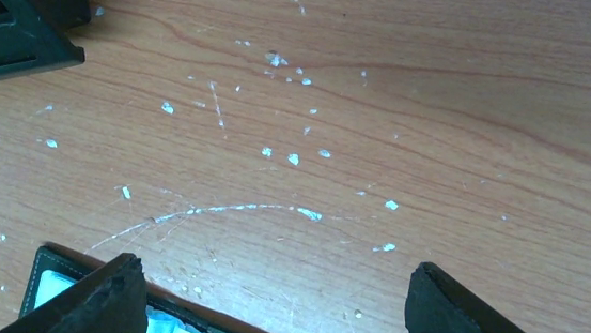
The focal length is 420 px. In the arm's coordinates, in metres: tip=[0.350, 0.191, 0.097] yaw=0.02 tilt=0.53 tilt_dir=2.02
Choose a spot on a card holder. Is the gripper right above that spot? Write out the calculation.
Card holder: pixel (55, 260)
Spot straight below the gripper: (330, 206)
Offset right in the image: about -0.137 m
Offset up in the image: about -0.030 m
Image right, in the arm's axes = (cos(yaw), sin(yaw)) = (cos(0.02), sin(0.02)) = (1.000, 0.020)
Image up, in the arm's axes = (-sin(yaw), cos(yaw)) = (-0.020, 1.000)
Move = offset right * image right + offset up * image up = -0.137 * (1.000, 0.020) + (-0.030) * (-0.020, 1.000) = (-0.136, -0.033) m
Goal = tip + move = (0.350, 0.191) + (-0.136, -0.033) = (0.214, 0.158) m
Length of the move = sqrt((-0.136)^2 + (-0.033)^2) = 0.140 m
Lined up (within 0.02 m)? 0.140 >= 0.02, so no
